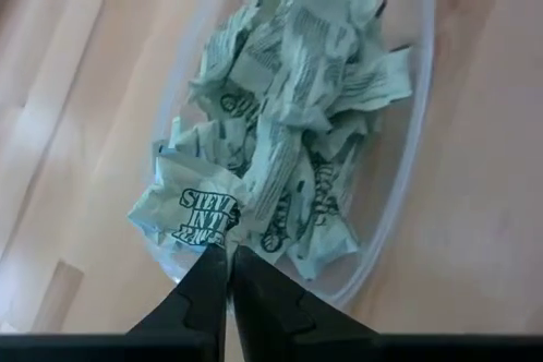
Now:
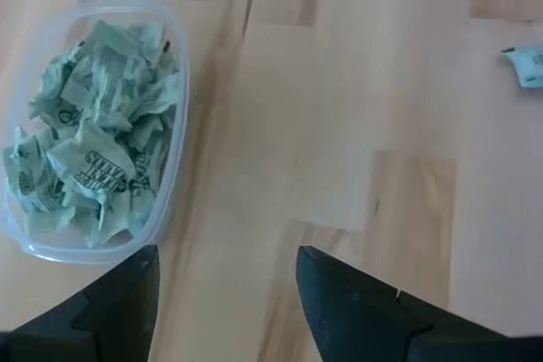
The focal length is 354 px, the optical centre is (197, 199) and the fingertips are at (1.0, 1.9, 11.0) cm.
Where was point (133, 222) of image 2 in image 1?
[311, 260]
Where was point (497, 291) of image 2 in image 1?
out of view
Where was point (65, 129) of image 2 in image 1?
[229, 121]
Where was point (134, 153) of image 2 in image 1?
[317, 162]
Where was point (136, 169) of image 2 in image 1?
[319, 185]
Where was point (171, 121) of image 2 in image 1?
[381, 121]
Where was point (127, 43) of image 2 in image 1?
[330, 2]
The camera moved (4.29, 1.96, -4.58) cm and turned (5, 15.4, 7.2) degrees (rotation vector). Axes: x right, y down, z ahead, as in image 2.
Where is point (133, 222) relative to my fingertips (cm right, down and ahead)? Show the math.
Same point in image 1: (311, 260)
Lens distortion: small
With the camera's turn undone = (311, 260) rotated by (-5, -15.4, -7.2) degrees = (222, 280)
Shift in x = 222 − 133 = 89 px
Pixels from centre = 222 − 197 = 25 px
Depth = (focal length × move right − pixels from centre × move ahead) / shift = (354 × 4.29 − 25 × (-4.58)) / 89 = (1518.66 − (-114.5)) / 89 = 1633.16 / 89 = 18.4 cm
Right of the camera = (x − centre x) × depth / focal length = (133 − 197) × 18.4 / 354 = -3.3 cm
Down from the camera = (y − centre y) × depth / focal length = (222 − 199) × 18.4 / 354 = 1.2 cm
From the fingertips = (right, down, depth) − fingertips = (-3.3, 1.2, 18.4) − (1.0, 1.9, 11.0) = (-4.3, -0.7, 7.4) cm
Between the fingers? no
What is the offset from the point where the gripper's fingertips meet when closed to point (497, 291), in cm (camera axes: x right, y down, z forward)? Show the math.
Same point in image 1: out of view, so can't triangulate
Depth ≈ 17.2 cm
Right of the camera ≈ 14.8 cm
Down from the camera ≈ 4.5 cm
From the fingertips = (right, down, depth) − fingertips = (14.8, 4.5, 17.2) − (1.0, 1.9, 11.0) = (13.8, 2.6, 6.2) cm
Between the fingers? no
